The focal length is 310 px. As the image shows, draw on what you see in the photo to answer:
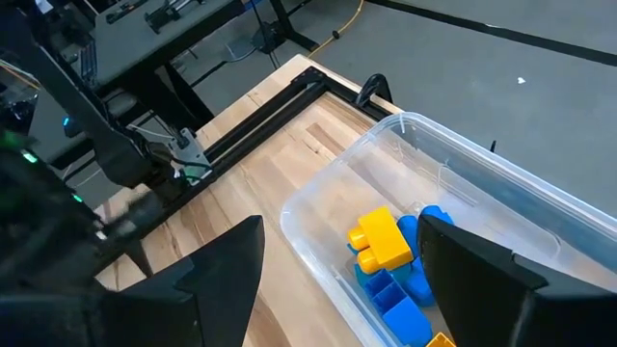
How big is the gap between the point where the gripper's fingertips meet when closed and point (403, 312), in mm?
215

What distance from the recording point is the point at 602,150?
123.9cm

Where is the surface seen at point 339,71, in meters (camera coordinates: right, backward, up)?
(0.178, -2.134, 0.705)

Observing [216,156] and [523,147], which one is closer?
[216,156]

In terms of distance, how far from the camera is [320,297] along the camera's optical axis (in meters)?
0.409

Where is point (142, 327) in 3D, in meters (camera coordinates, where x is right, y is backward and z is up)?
(-0.024, -0.043, -0.021)

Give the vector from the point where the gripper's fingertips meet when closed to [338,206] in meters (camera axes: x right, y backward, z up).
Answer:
(0.028, -0.371, -0.030)

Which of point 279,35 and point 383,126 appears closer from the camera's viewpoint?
point 383,126

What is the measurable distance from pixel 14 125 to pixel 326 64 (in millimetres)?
2704

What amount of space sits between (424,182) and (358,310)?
260mm

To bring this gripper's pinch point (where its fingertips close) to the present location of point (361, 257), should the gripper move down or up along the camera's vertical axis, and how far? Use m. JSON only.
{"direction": "down", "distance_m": 0.076}

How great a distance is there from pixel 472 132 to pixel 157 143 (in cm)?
141.2

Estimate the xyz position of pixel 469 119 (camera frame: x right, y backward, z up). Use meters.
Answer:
(0.777, -1.550, 0.279)

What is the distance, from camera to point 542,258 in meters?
0.344

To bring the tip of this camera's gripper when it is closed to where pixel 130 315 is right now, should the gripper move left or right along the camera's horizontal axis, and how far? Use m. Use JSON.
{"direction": "left", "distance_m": 0.035}

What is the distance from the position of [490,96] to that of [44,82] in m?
1.734

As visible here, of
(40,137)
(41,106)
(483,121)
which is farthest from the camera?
(483,121)

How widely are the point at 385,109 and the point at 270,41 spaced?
93.84 inches

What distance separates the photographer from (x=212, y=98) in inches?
98.46

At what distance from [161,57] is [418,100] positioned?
136.2 cm

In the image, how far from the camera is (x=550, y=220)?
9.86 inches

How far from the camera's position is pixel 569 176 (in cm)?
122.9

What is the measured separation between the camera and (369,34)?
2.286 metres

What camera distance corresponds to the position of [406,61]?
196.5 cm

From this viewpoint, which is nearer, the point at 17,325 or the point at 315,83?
the point at 17,325

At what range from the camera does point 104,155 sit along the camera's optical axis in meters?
0.491

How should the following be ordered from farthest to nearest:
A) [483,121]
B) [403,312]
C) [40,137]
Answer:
1. [483,121]
2. [40,137]
3. [403,312]
